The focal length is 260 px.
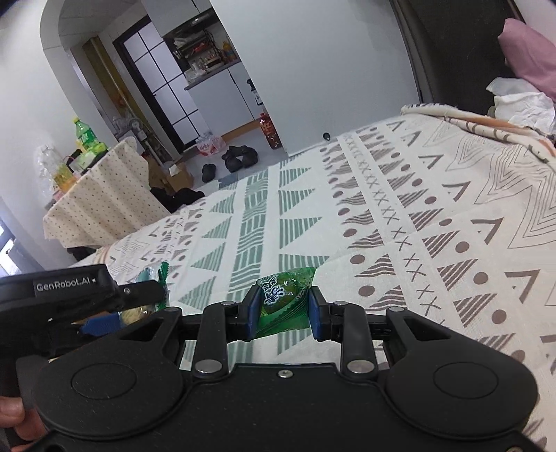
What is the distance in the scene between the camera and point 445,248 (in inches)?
9.69

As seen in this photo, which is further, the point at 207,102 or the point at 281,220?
the point at 207,102

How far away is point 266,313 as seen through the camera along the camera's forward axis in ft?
0.401

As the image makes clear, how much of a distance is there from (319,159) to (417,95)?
4.070 feet

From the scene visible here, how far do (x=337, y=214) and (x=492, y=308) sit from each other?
247 mm

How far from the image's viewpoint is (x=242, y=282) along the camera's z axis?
0.356m

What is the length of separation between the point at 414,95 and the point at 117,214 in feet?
5.443

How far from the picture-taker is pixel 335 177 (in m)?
0.438

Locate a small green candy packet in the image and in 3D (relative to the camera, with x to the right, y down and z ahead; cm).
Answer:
(283,301), at (-0.1, 3.6, 12.4)

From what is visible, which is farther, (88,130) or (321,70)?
(321,70)

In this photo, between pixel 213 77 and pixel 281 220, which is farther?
pixel 213 77

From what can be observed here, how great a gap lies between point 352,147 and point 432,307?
365 mm

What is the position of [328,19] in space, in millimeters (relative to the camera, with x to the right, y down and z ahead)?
(225, -1088, 1017)

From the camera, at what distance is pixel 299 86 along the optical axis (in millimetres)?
1281

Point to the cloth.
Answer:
(417, 216)

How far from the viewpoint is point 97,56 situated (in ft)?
6.711

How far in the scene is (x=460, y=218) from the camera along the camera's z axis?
259 mm

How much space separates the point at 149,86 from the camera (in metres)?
2.574

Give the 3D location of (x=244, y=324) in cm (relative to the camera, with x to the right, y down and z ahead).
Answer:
(-1.5, 3.5, 9.0)
